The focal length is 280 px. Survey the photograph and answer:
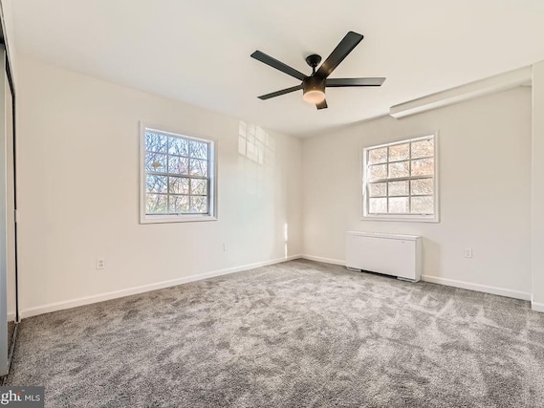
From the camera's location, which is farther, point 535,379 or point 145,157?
point 145,157

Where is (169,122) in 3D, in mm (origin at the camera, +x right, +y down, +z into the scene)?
(-1388, -1110, 3887)

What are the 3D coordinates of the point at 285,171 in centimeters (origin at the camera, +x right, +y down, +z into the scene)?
(28, -64, 552)

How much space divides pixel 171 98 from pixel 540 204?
446 centimetres

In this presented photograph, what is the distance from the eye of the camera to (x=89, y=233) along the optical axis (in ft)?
10.6

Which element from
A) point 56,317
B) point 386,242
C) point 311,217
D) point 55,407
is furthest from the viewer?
point 311,217

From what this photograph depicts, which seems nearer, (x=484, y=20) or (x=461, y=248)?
(x=484, y=20)

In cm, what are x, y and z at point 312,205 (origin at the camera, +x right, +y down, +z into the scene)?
(83, 4, 564)

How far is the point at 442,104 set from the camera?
12.0ft

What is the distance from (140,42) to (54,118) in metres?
1.31

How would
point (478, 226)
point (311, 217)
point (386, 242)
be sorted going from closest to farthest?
point (478, 226), point (386, 242), point (311, 217)

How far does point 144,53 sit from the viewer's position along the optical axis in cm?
272

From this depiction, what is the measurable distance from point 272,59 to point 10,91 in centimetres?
208

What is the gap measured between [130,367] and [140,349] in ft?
0.80

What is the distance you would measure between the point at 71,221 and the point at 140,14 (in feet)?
7.21

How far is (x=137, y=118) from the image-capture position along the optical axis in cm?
360

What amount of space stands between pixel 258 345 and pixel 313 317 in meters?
0.72

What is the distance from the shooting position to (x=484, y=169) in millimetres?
3418

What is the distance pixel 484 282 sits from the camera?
3.41m

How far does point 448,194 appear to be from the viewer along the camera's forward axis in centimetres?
374

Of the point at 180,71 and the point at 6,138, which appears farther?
the point at 180,71

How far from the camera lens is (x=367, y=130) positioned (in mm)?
4724

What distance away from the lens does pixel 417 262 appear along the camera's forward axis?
12.8ft
